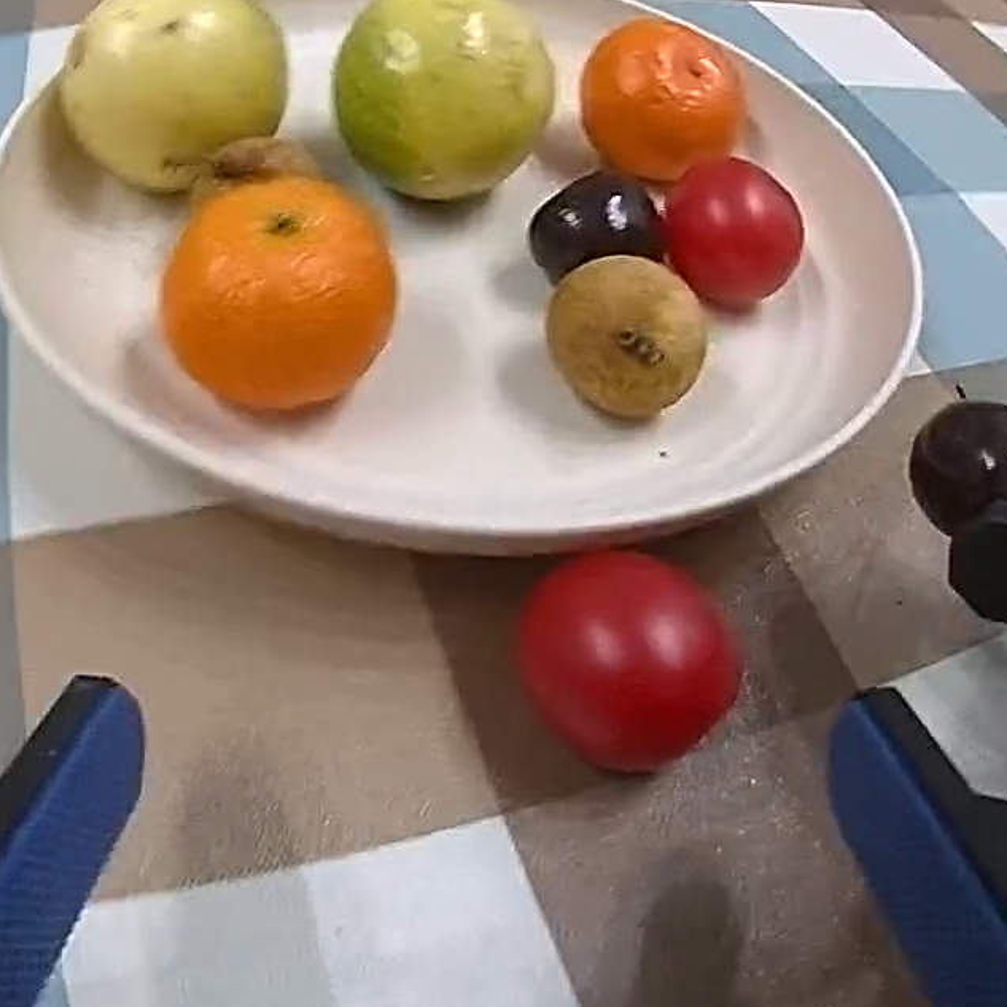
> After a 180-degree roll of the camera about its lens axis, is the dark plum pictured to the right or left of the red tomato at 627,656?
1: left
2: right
1
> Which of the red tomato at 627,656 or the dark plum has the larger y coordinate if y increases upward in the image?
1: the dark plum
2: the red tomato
1
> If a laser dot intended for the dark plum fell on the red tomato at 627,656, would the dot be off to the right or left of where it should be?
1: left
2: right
1
